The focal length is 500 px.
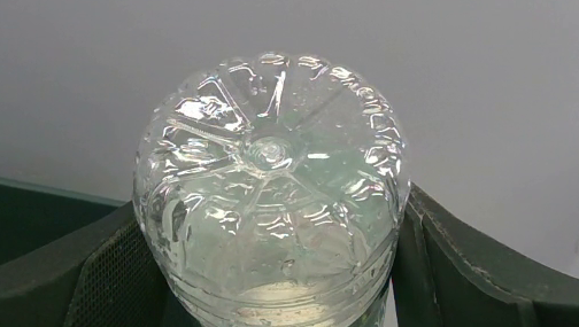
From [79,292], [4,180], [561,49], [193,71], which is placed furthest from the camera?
[561,49]

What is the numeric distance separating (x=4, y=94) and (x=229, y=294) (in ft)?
1.517

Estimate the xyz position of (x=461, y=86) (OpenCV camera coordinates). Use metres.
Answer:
(0.230, -0.103, 0.652)

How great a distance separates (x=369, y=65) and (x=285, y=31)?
0.118 meters

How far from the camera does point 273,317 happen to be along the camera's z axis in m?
0.101

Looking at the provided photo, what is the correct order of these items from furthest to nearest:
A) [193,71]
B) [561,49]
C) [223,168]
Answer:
[561,49] > [193,71] > [223,168]

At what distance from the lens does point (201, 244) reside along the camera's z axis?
96mm

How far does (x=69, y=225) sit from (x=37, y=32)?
182 mm

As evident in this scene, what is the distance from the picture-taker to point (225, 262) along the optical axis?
9.5cm

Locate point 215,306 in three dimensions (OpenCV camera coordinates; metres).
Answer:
(-0.015, 0.029, 0.102)

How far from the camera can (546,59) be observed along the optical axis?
0.678 metres

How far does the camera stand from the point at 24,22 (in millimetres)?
444

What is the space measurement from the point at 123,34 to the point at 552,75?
1.915ft

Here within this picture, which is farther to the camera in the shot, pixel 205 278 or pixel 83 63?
pixel 83 63

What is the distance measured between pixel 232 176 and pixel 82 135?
463 mm

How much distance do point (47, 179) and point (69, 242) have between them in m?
0.479

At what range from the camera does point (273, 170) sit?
102 millimetres

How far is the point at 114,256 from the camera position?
96mm

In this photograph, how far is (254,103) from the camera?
0.372 feet

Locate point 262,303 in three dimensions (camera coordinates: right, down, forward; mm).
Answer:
(-5, 27, 98)

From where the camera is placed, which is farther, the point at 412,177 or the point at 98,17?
the point at 412,177

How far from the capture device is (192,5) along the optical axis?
0.484 metres
